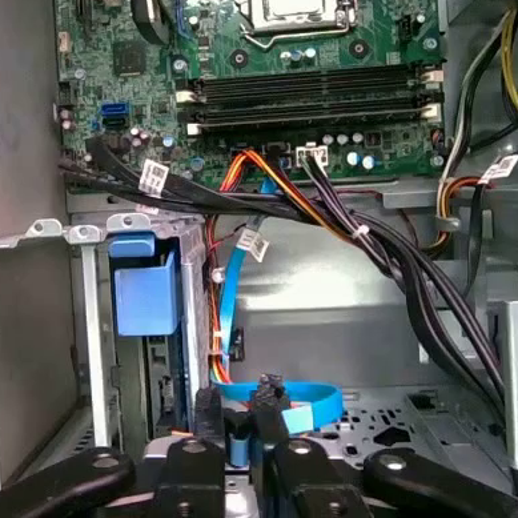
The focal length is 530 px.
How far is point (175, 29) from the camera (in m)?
0.329
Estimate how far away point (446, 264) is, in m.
0.286
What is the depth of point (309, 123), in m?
0.321
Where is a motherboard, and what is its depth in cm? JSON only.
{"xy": [237, 15], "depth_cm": 33.7}
